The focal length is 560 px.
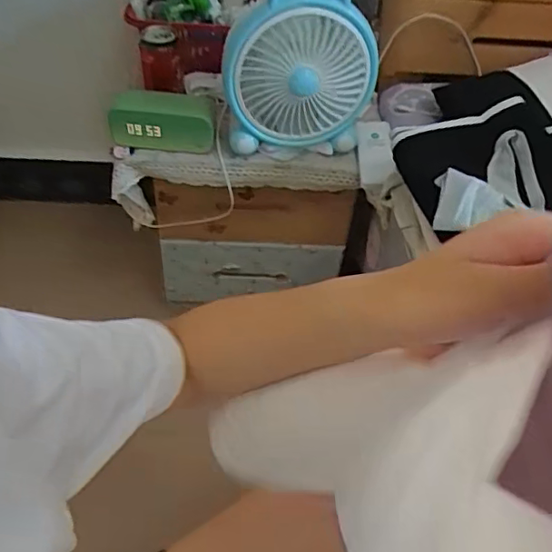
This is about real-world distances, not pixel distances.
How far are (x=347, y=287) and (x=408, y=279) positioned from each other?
4.6cm

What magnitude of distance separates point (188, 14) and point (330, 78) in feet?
0.89

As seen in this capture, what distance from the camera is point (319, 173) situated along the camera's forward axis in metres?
0.85

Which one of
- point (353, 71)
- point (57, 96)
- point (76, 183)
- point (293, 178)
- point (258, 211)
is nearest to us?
point (353, 71)

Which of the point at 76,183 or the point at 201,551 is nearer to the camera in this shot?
the point at 201,551

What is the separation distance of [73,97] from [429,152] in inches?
28.66

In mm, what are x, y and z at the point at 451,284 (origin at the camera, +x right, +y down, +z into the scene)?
(77, 4, 246)

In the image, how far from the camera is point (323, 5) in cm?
69.1

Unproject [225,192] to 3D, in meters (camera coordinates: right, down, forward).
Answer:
(-0.078, -0.129, 0.868)

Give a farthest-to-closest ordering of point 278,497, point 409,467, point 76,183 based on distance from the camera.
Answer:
point 76,183
point 278,497
point 409,467

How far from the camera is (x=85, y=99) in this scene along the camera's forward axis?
110.7cm

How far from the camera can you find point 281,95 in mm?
761

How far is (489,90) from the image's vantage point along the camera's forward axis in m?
0.86

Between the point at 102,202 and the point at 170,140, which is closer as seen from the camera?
the point at 170,140

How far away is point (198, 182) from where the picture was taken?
0.85 metres

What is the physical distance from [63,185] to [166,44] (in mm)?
551

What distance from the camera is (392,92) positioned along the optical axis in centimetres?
92.6

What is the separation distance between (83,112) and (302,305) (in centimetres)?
95.0

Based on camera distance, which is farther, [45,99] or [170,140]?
[45,99]

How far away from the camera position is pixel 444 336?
10.18 inches

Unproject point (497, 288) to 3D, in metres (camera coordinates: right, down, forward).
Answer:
(0.093, 0.005, 0.238)

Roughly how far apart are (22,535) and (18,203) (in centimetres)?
111.9

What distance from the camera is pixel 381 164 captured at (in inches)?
33.86
